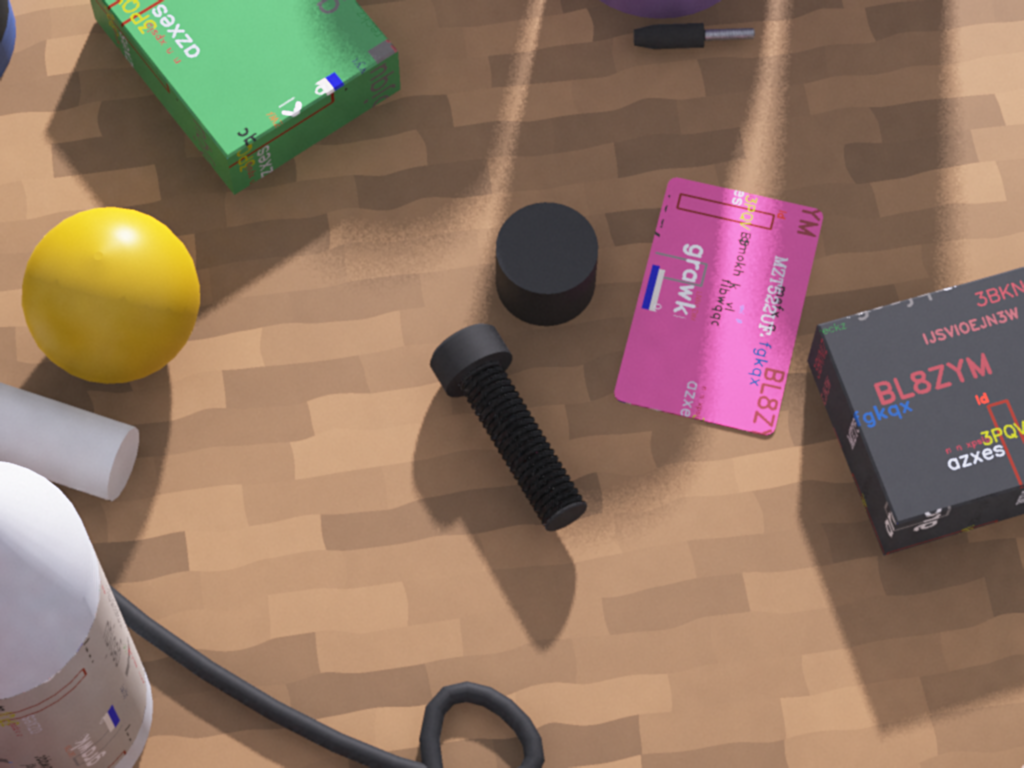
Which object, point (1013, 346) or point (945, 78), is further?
point (945, 78)

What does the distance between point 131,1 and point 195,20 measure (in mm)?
23

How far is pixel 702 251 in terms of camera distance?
0.848m

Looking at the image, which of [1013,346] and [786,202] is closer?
[1013,346]

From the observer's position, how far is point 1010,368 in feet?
2.622

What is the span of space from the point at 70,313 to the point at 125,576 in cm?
8.6

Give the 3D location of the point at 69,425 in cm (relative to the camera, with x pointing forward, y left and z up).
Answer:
(79.4, 14.0, -1.3)

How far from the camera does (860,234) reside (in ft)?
2.794

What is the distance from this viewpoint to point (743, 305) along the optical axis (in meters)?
0.839

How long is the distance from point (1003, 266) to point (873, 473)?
0.341 ft

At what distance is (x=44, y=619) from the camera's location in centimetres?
64.6

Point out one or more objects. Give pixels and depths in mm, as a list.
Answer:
- plug [685,35]: 873 mm
- ball [110,295]: 781 mm

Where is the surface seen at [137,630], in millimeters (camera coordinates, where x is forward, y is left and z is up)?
(788, 117, -77)

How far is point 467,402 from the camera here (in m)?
0.825

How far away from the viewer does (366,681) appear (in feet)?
2.581

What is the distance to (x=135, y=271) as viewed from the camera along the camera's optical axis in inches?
30.86

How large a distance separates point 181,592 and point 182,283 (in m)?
0.098

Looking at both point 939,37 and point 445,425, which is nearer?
point 445,425
